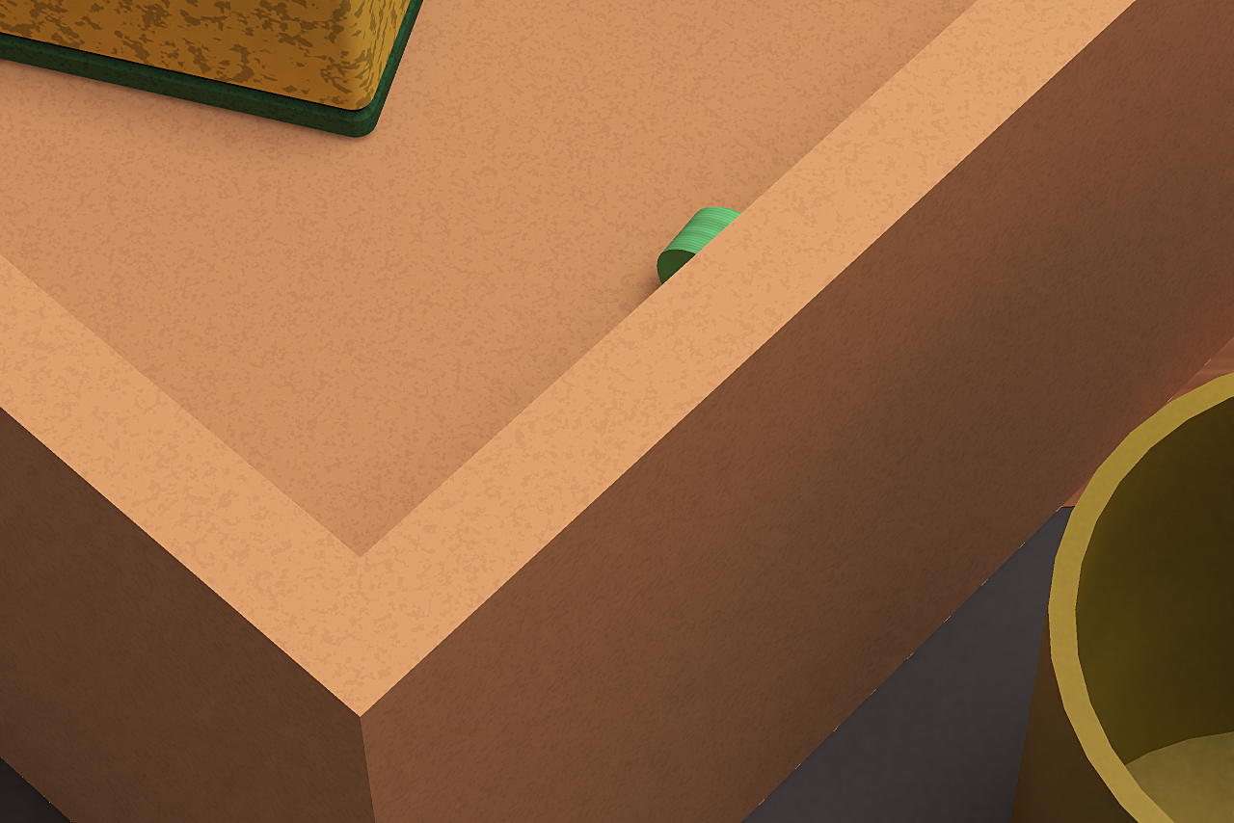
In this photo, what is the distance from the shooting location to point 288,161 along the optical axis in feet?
1.962

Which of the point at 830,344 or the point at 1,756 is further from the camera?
the point at 1,756

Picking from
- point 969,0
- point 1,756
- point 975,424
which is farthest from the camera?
point 969,0

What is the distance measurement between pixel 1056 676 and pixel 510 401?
146 millimetres

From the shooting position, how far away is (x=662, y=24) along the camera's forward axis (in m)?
0.610

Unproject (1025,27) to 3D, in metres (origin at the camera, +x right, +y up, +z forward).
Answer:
(0.047, 0.044, 0.464)

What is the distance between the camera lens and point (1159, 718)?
53.7 cm

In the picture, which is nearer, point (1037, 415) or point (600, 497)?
point (600, 497)

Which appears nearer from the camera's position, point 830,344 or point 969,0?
point 830,344

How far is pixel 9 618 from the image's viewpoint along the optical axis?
497 mm

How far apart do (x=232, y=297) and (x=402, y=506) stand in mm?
43

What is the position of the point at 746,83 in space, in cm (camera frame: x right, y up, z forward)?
(1.9, 4.9, 60.4)

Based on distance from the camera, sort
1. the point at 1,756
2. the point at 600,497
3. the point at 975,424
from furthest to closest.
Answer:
the point at 1,756 > the point at 975,424 > the point at 600,497

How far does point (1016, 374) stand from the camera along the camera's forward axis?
51.7cm

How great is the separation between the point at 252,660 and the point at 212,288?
16.0 centimetres

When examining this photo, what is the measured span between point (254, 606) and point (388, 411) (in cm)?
15.1

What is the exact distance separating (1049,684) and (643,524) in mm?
49

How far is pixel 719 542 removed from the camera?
0.470m

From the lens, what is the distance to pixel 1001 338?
50.4 cm

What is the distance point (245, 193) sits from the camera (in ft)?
1.952

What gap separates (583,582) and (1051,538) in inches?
5.45

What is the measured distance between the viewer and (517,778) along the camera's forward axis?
18.38 inches

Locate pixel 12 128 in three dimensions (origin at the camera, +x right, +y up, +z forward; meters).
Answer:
(-0.090, 0.042, 0.602)
